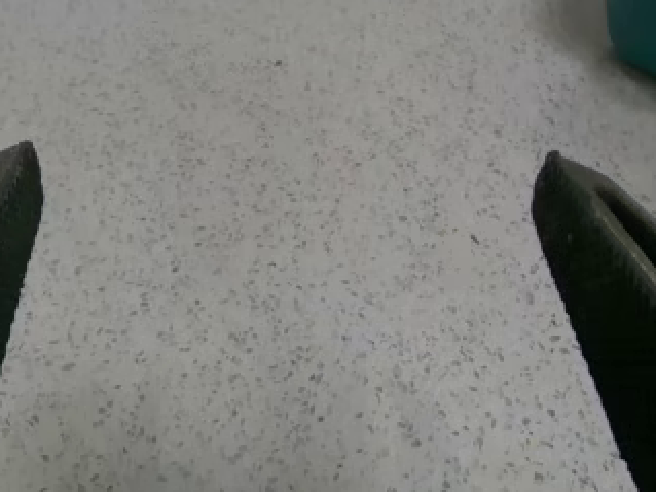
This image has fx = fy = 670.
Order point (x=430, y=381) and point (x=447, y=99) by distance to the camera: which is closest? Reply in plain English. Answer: The nearer one is point (x=430, y=381).
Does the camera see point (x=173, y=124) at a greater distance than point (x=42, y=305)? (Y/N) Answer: Y.
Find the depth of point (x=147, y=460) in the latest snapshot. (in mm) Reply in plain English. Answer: I'd say 264 mm.
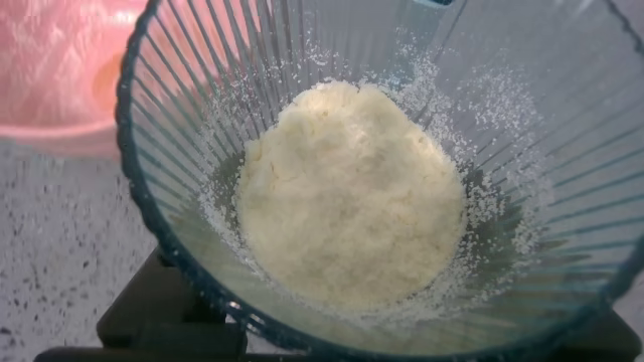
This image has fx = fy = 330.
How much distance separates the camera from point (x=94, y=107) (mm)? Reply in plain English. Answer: The depth is 206 mm.
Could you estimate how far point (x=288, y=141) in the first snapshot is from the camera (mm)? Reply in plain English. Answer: That's 395 mm.
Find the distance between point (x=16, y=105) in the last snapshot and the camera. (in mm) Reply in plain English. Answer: It's 175 mm away.
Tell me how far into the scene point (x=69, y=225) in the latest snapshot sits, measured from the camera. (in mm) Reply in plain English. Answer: Close to 184 mm.
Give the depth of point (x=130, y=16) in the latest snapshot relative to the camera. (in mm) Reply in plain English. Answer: Approximately 219 mm.
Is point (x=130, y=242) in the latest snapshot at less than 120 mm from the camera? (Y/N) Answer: N.
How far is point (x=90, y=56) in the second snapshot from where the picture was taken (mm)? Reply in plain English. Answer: I'd say 212 mm.
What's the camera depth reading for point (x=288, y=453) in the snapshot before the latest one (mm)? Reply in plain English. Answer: I'd say 273 mm.
